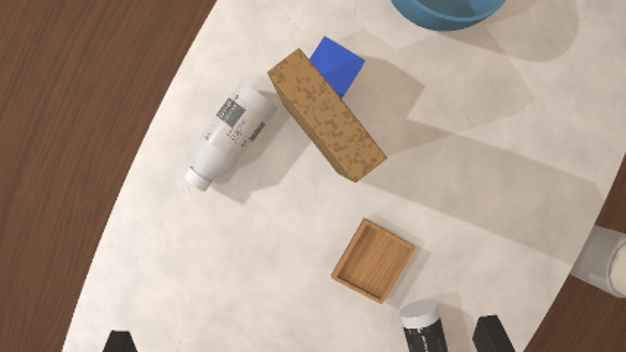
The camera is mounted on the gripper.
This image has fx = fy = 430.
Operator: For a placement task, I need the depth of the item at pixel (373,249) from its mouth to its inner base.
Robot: 1.1 centimeters
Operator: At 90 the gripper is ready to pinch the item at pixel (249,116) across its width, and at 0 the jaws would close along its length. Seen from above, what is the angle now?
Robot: 51 deg
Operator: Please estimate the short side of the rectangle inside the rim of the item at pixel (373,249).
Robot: 6.0 centimeters
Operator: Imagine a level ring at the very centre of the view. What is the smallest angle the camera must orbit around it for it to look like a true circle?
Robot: 2 deg
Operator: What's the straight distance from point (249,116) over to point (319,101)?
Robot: 16.6 centimeters
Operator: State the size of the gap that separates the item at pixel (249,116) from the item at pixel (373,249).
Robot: 15.3 centimeters
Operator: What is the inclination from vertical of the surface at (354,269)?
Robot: 90 deg
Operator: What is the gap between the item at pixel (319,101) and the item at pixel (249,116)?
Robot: 0.7 centimeters
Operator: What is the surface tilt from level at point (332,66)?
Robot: 0 deg
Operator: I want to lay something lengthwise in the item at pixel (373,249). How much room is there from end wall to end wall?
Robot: 7.0 centimeters
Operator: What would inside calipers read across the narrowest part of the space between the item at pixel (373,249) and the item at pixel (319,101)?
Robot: 5.9 centimeters
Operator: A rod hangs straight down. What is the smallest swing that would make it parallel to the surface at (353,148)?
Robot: 90 deg
